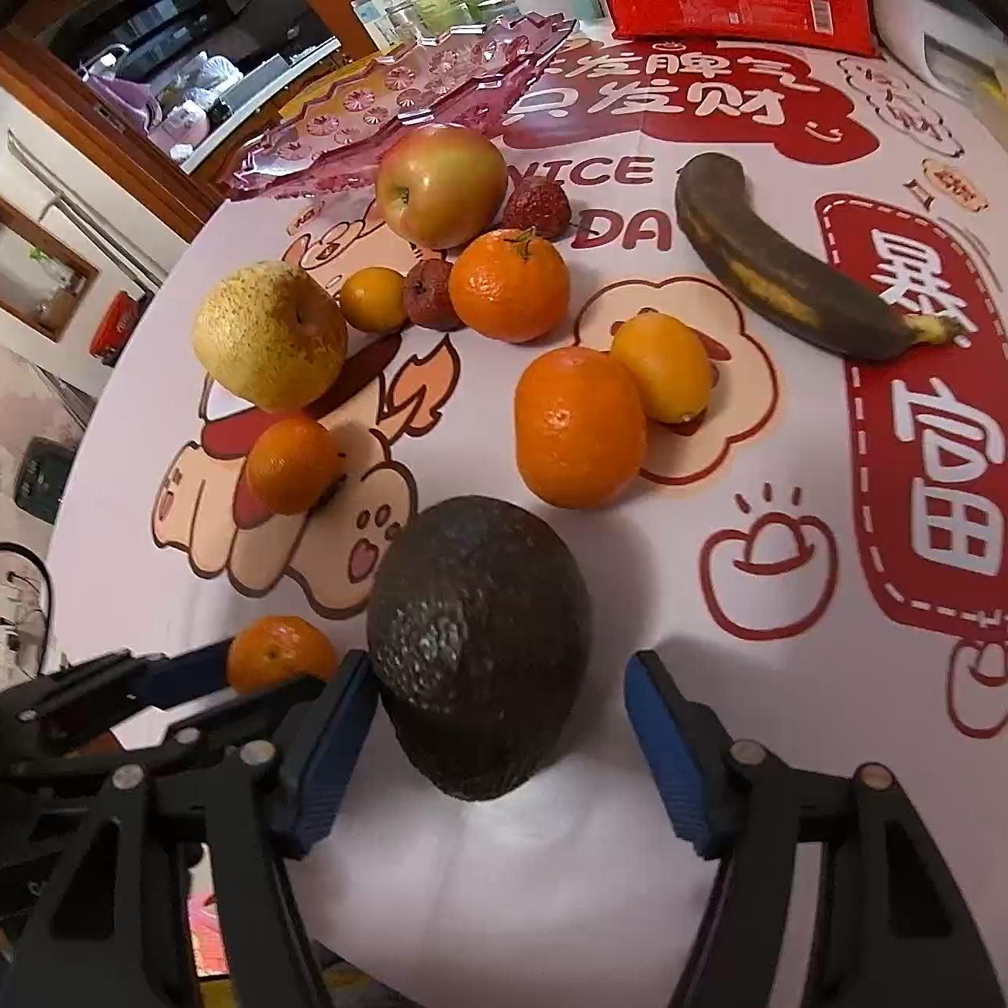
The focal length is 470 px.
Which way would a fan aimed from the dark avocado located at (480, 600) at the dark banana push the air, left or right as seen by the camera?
right
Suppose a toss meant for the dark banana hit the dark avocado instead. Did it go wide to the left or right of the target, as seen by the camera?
left
